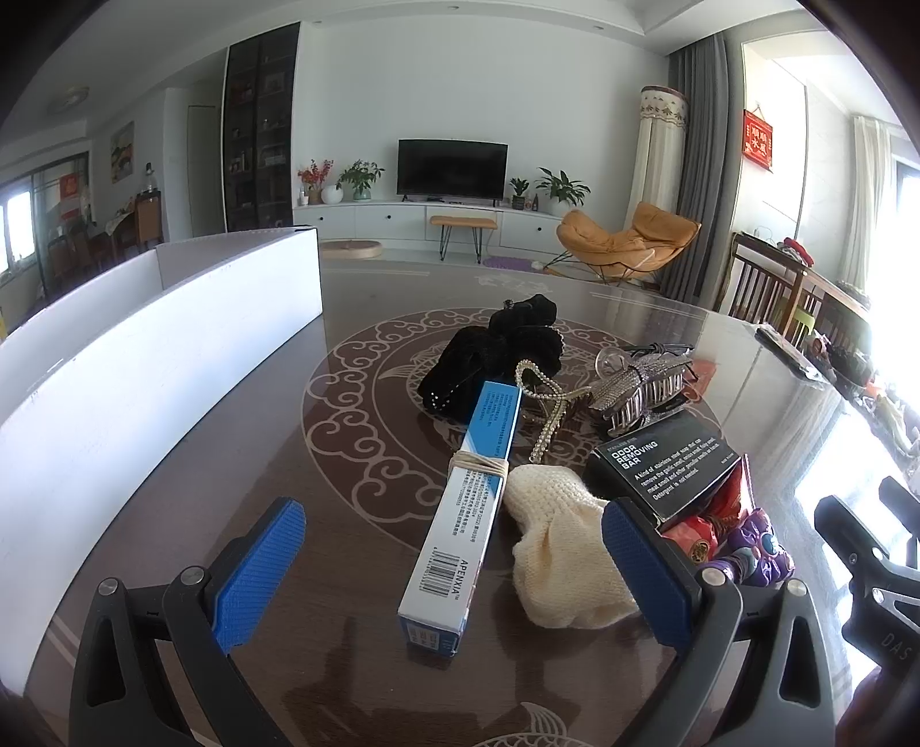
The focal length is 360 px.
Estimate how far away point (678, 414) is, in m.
0.210
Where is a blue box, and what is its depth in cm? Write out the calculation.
Location: (460, 518)
Edges: (436, 509), (493, 525)
Size in the image = √((493 − 436)² + (525 − 509)²) = 59 px
Physical size ≈ 2.3 cm
Depth = focal length × physical size ÷ size in the image = 360 × 2.3 ÷ 59 = 14.0 cm
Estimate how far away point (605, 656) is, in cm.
11.8
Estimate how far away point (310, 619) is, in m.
0.127
